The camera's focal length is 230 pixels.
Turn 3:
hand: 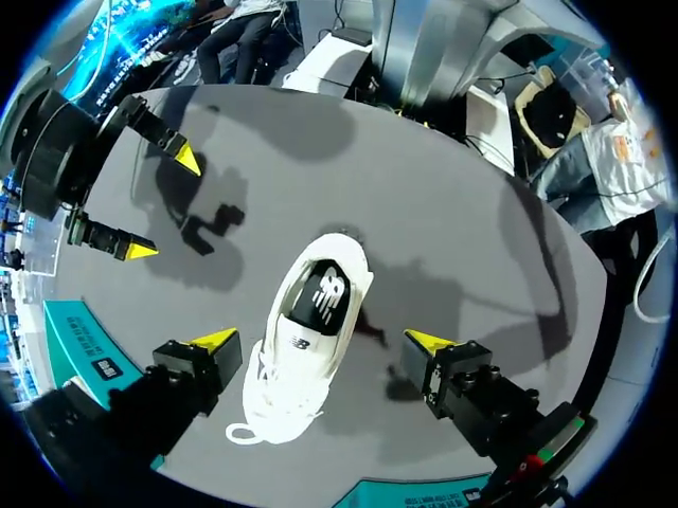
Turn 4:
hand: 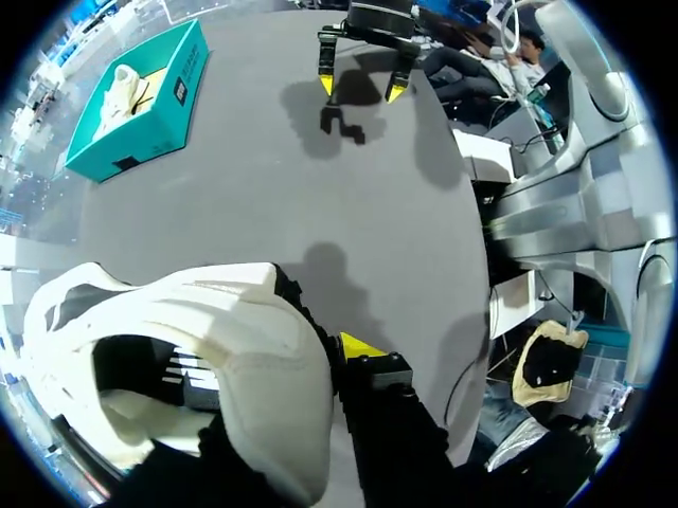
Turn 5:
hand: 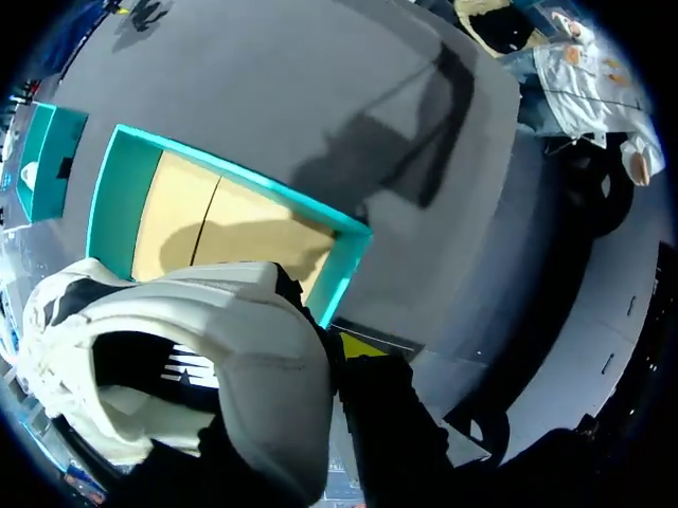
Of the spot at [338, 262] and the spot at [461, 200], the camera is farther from the spot at [461, 200].
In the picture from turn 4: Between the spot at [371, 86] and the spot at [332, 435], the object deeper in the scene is the spot at [371, 86].
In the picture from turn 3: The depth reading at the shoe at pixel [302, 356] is 7.2 inches.
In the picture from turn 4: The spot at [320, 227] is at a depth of 14.7 inches.
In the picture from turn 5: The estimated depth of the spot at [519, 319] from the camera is 54.8 inches.
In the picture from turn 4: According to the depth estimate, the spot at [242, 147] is 14.4 inches from the camera.
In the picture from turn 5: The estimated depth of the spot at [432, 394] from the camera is 56.0 inches.
